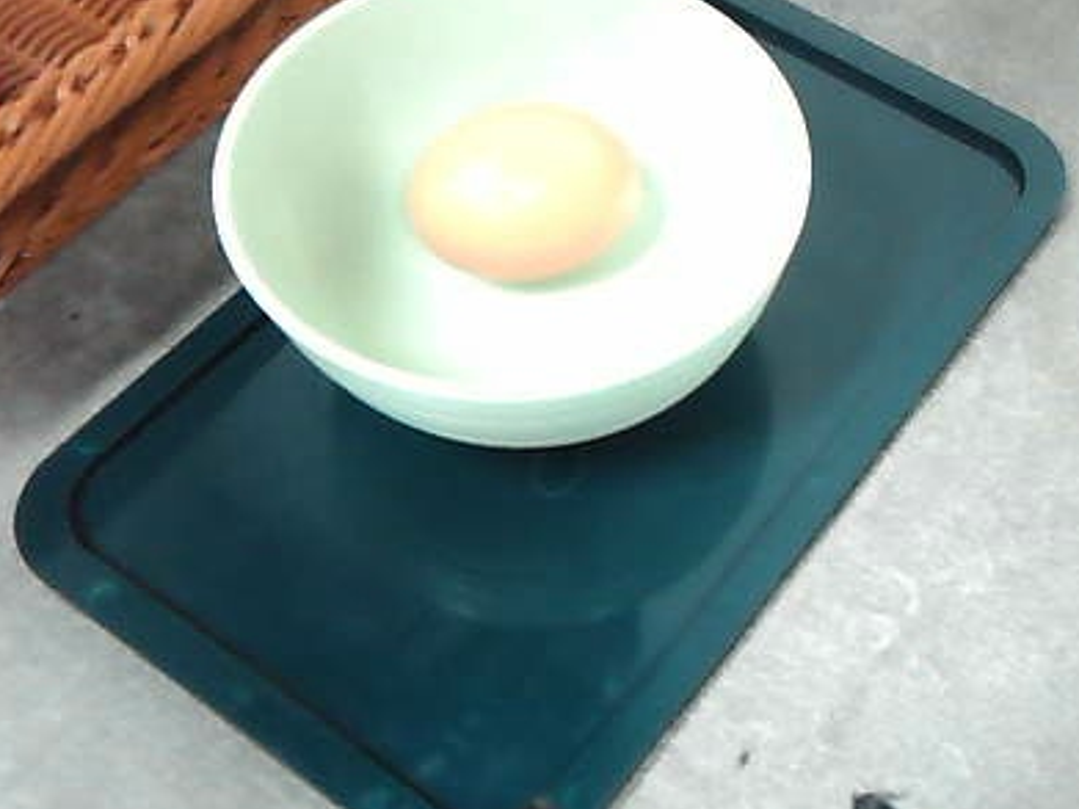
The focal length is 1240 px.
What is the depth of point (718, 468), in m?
0.32
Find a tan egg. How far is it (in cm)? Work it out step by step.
Position in the image: (528, 186)
Edge pixels: (414, 228), (629, 157)
Size in the image = sqrt((629 - 414)^2 + (228 - 157)^2) = 226 px
True size: about 5.7 cm
Distance = focal length * true size / size in the image = 1240 * 5.7 / 226 = 31.3 cm
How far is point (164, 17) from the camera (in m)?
0.30
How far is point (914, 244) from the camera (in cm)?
35.2
